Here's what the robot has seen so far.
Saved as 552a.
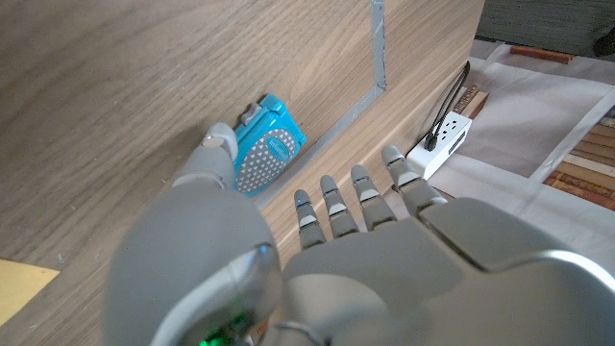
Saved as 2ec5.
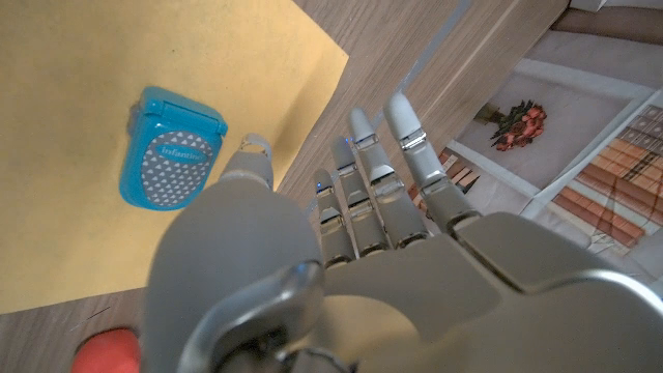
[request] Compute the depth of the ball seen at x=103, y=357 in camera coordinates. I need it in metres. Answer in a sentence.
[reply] The depth is 0.240 m.
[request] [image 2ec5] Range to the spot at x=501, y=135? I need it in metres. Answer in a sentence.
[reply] The depth is 0.443 m.
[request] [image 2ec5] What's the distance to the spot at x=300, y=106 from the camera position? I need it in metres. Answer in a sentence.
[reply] I'd say 0.227 m.
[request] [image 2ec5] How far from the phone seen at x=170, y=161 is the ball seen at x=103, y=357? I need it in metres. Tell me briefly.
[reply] Estimated: 0.231 m.
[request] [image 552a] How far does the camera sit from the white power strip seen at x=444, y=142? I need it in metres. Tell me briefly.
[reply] 0.426 m or so.
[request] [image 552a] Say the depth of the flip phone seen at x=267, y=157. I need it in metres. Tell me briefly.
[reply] About 0.176 m.
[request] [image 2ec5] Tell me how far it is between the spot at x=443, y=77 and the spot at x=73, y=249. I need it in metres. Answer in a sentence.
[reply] It's about 0.453 m.
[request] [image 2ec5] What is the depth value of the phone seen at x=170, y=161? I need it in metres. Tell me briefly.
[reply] 0.158 m or so.
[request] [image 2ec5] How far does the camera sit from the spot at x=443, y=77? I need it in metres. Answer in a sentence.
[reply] Its depth is about 0.340 m.
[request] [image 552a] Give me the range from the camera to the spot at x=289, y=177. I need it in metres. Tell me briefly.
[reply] Depth: 0.255 m.
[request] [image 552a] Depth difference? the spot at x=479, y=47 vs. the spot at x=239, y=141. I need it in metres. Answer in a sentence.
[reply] The spot at x=479, y=47 sits 0.359 m further back.
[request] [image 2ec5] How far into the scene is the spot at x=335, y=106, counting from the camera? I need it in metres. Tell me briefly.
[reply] Approximately 0.255 m.
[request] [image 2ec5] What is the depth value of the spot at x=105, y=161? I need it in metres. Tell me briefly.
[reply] Approximately 0.162 m.
